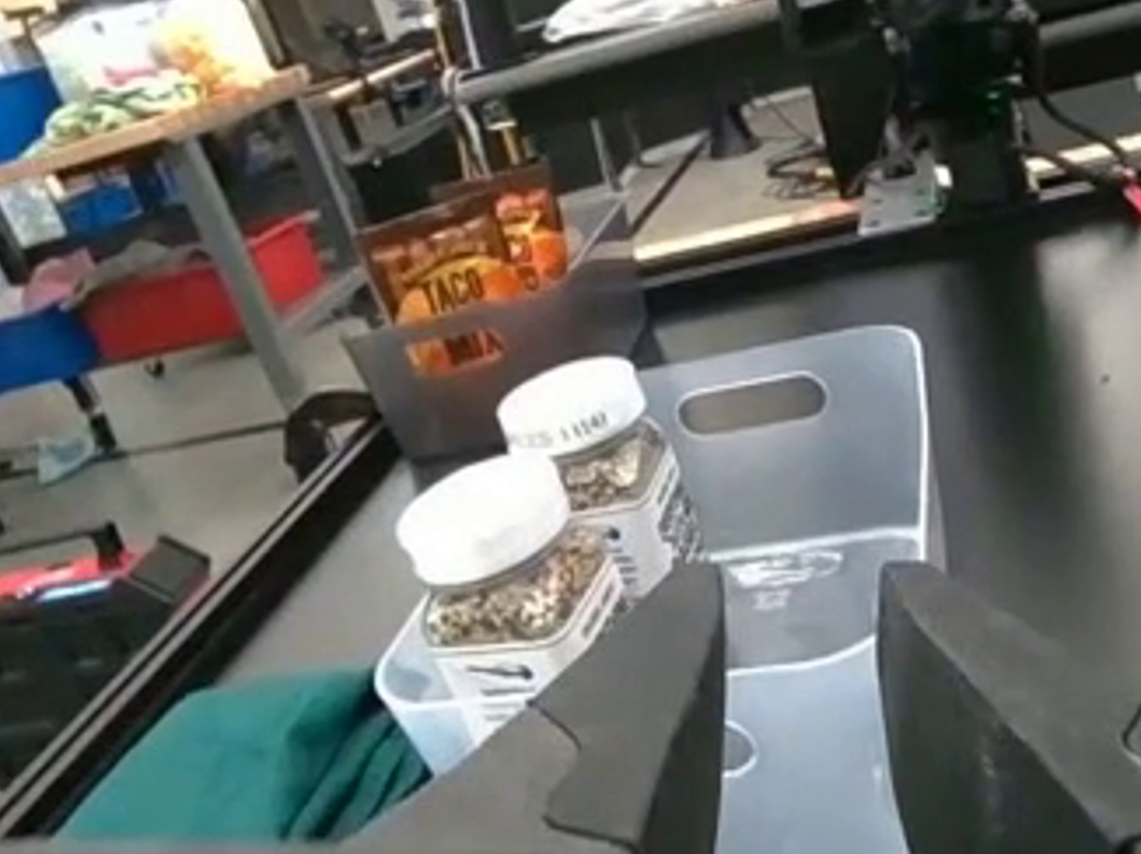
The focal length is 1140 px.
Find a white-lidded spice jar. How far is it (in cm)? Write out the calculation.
Pixel: (516, 568)
Edges: (423, 629), (578, 526)
Span in the image = √((578 - 423)² + (629 - 526)²) = 186 px
Physical span ≈ 4.8 cm
Distance = focal length × physical span / span in the image = 1140 × 4.8 / 186 = 29.4 cm
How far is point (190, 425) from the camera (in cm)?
409.4
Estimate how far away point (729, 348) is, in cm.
68.1
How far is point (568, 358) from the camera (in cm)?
61.5
